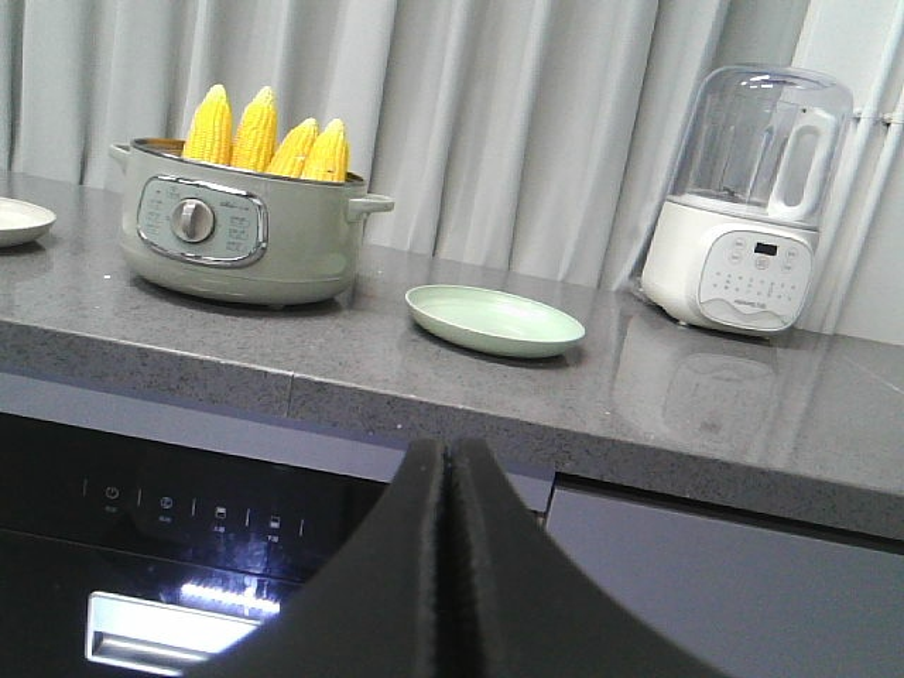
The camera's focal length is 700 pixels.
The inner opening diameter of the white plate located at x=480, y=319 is 18.4 centimetres.
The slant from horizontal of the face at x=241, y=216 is 81°.
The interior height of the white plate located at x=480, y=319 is 2.4 centimetres.
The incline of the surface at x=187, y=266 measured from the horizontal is 74°.
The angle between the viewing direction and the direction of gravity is 73°.
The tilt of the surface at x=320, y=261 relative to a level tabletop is 87°.
